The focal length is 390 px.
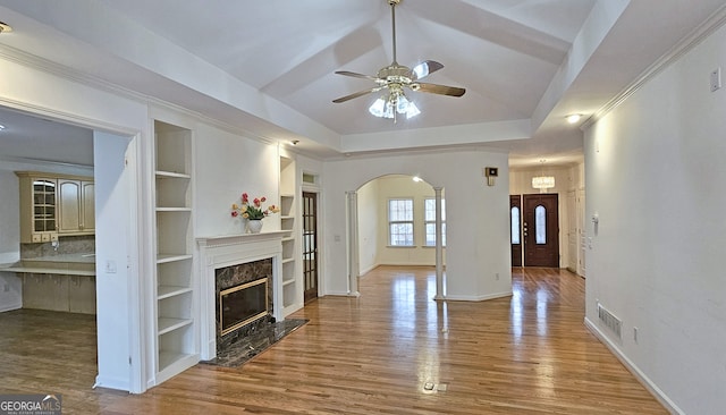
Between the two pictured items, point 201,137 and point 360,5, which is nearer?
point 360,5

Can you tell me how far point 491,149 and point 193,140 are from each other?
16.1ft

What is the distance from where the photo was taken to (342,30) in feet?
12.0

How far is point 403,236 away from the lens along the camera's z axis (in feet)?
38.7

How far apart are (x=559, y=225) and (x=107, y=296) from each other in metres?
10.3

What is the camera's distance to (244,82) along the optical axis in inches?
162

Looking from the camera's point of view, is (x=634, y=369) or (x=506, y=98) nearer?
(x=634, y=369)

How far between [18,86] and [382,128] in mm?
4806

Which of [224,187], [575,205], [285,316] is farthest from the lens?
[575,205]

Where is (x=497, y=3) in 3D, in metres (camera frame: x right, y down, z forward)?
(1.03, -1.56, 2.96)

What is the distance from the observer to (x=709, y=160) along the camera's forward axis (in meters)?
2.47

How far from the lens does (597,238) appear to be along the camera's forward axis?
15.6 ft

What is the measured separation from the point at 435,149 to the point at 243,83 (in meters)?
3.67

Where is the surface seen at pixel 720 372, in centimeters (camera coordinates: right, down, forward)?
(220, 102, 238)

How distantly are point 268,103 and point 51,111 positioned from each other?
2219 millimetres

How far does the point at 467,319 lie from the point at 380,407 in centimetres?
290

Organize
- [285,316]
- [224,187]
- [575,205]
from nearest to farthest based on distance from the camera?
[224,187], [285,316], [575,205]

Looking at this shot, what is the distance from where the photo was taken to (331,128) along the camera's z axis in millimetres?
6410

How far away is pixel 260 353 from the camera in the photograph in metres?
4.42

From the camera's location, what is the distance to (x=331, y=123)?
6.15 meters

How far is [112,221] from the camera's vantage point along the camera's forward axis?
3.56 meters

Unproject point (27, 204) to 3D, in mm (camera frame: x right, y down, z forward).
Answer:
(-5929, -50, 6848)

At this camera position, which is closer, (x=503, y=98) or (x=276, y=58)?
(x=276, y=58)
